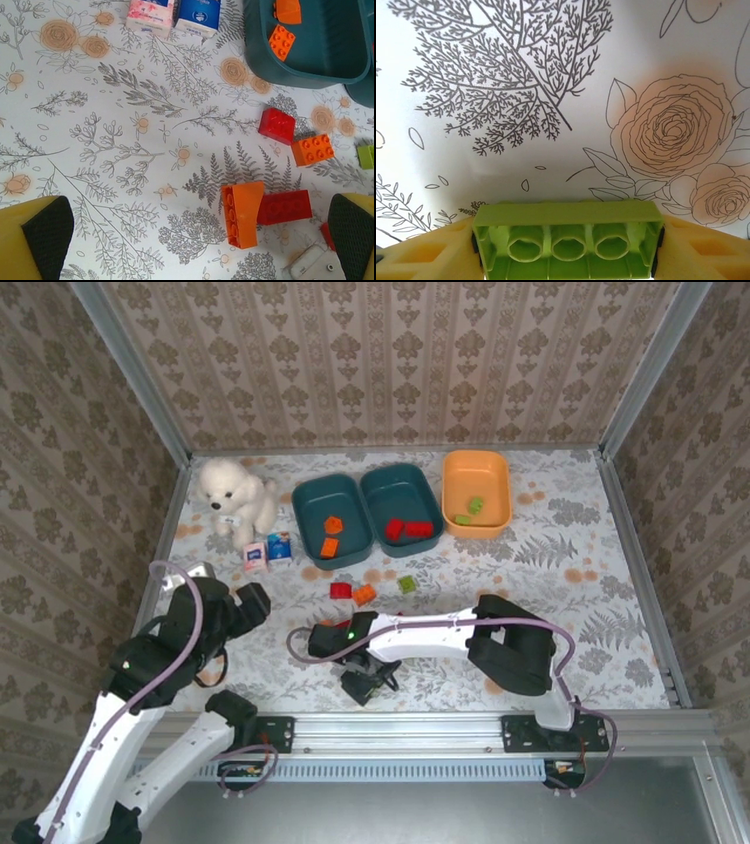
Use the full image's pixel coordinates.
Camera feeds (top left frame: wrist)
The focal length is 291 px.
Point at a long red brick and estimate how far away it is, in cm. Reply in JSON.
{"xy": [284, 206], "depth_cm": 32.4}
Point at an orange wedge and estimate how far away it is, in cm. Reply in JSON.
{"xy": [241, 213], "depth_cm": 30.1}
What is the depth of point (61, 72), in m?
0.31
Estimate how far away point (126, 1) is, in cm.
36.3
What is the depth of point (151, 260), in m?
0.29
